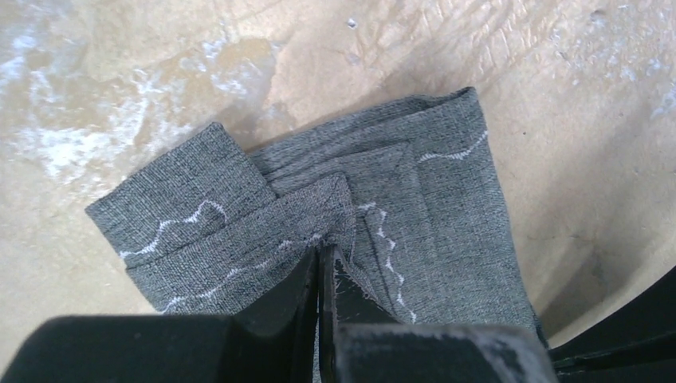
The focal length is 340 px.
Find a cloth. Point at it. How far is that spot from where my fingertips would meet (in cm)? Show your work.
Where the fingertips would meet: pixel (325, 252), depth ≈ 14.8 cm
Cloth: pixel (379, 185), depth ≈ 14.7 cm
Ahead = object depth - fingertip depth = 14.7 - 14.8 = -0.1 cm
Right of the fingertips ≈ 2.3 cm
Down from the fingertips ≈ -2.9 cm
Distance = √(ahead² + right² + down²) = √((-0.1)² + 2.3² + (-2.9)²) = 3.7 cm
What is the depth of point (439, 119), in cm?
14.1
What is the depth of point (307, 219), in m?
0.144
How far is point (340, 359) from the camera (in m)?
0.032
